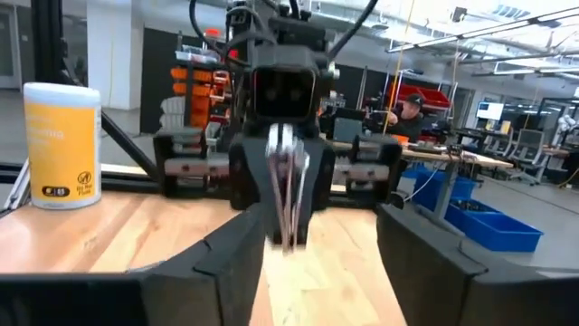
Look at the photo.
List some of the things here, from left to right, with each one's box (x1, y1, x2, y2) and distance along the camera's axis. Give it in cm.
1. wooden workbench: [0, 193, 405, 326]; 44.6 cm
2. yellow wipes canister: [24, 82, 101, 209]; 47.9 cm
3. wooden workbench: [327, 140, 513, 168]; 271.4 cm
4. blue plastic bin: [413, 171, 476, 211]; 330.3 cm
5. blue plastic bin: [445, 198, 499, 231]; 295.9 cm
6. blue plastic bin: [462, 212, 543, 253]; 257.0 cm
7. computer monitor: [477, 101, 504, 120]; 504.4 cm
8. office chair: [484, 129, 514, 158]; 500.6 cm
9. office chair: [503, 129, 547, 186]; 498.3 cm
10. wooden workbench: [543, 146, 569, 158]; 491.0 cm

